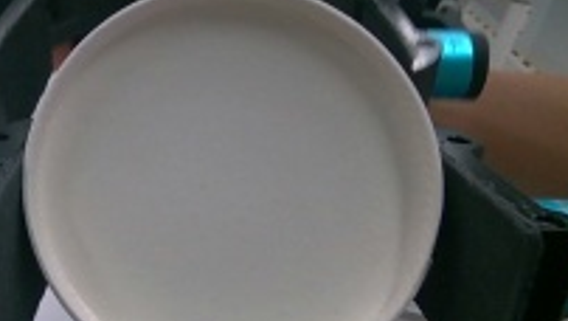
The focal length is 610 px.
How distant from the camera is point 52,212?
0.267 ft

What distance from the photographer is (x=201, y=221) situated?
0.09 metres

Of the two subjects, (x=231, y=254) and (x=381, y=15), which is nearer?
(x=231, y=254)

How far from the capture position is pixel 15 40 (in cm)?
12.8

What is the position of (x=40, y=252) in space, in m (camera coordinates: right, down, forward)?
(-0.033, 0.012, 0.078)

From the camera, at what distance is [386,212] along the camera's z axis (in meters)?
0.09

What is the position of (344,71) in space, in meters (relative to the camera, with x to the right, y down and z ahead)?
(0.008, -0.013, 0.092)

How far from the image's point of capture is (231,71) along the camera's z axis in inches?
3.54

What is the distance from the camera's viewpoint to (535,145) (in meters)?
0.31

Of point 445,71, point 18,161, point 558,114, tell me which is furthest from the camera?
point 558,114

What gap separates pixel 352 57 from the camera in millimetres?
92

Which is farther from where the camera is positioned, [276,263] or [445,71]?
[445,71]

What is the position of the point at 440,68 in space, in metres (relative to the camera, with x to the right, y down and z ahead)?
(0.032, -0.020, 0.140)

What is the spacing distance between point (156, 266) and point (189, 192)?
0.038ft

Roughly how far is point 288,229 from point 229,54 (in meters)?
0.03

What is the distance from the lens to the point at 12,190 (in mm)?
79

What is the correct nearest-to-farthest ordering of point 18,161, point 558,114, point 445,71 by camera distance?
point 18,161, point 445,71, point 558,114

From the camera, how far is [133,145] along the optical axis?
0.09 metres

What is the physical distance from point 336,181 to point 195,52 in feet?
0.09

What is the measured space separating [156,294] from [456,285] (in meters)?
0.04

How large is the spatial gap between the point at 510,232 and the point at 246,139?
3.6 centimetres

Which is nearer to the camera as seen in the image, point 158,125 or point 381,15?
point 158,125

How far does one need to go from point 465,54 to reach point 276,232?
72 millimetres
